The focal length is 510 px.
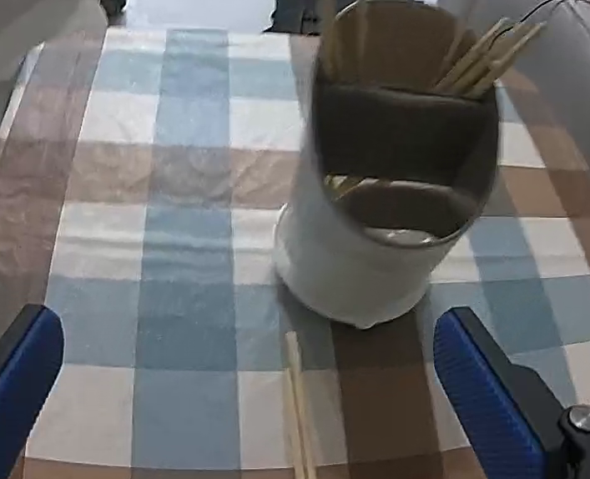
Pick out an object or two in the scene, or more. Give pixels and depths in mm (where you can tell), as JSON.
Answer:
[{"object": "checked tablecloth", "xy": [163, 245], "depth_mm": 353}, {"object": "white cylindrical utensil holder", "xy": [380, 262], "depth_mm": 275}, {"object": "stool", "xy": [13, 58]}]

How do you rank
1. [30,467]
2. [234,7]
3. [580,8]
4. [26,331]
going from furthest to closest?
[234,7]
[580,8]
[30,467]
[26,331]

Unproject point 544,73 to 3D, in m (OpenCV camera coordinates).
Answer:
(0.485, -0.300, 0.866)

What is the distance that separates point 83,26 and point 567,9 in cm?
84.9

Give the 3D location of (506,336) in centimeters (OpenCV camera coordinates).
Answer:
(16.2, 7.7, 36.7)

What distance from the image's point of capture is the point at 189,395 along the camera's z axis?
300 mm

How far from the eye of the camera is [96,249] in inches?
13.36

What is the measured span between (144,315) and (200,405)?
0.07 m

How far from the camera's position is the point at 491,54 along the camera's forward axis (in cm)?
26.4

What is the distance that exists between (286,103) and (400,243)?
23.8 cm

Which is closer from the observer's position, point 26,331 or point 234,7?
point 26,331

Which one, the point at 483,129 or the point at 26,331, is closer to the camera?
the point at 26,331

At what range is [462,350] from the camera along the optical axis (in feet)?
0.34

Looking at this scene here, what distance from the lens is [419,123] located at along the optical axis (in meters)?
0.28

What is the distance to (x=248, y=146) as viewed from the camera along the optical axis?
0.42m

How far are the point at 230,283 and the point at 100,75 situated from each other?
0.24 metres

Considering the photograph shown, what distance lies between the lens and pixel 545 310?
38.7 cm

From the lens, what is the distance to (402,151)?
0.950 feet
